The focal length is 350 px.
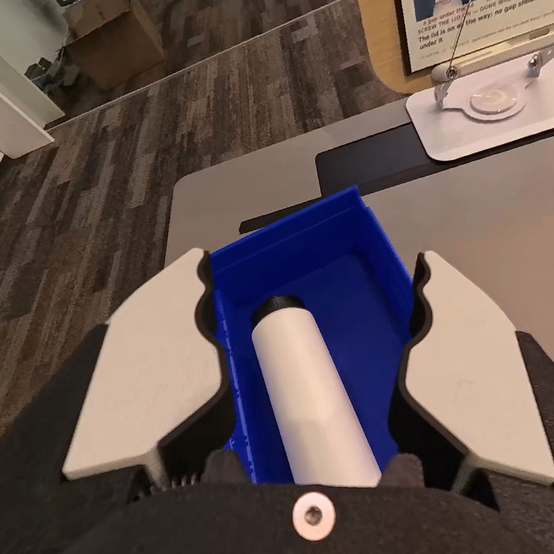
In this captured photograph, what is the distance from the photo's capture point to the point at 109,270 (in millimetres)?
1840

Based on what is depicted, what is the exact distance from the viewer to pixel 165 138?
2279mm

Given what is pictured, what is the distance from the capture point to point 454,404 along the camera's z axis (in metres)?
0.067

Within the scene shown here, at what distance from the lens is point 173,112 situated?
240.9 cm

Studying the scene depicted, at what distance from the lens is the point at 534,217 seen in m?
0.376

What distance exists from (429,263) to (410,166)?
0.429 m

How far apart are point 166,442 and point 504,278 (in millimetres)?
401

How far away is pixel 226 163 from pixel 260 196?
0.411ft

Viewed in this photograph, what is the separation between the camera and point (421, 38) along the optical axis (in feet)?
1.124

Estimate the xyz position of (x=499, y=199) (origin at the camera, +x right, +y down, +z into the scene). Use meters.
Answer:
(0.278, -0.097, 0.404)

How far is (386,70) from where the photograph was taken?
0.368 meters

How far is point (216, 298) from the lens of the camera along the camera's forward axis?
0.431 m

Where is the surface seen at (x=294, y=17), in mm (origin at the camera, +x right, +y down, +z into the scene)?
(128, -1833, 2436)

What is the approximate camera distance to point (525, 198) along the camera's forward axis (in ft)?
1.282

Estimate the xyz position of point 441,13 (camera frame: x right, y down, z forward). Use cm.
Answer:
(16.5, -26.4, 32.8)

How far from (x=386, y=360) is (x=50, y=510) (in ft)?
1.156

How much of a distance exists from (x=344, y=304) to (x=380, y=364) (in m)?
0.085
